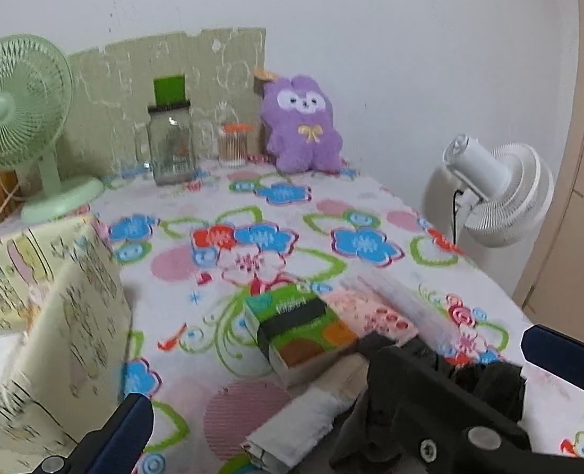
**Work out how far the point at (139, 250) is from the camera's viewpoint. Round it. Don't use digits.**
Thirty-four centimetres.

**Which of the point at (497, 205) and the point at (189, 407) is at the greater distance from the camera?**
The point at (497, 205).

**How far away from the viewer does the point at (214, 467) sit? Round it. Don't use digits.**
Fourteen centimetres.

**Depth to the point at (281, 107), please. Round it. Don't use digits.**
Fifty-seven centimetres.

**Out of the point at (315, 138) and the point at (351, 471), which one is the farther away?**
The point at (315, 138).

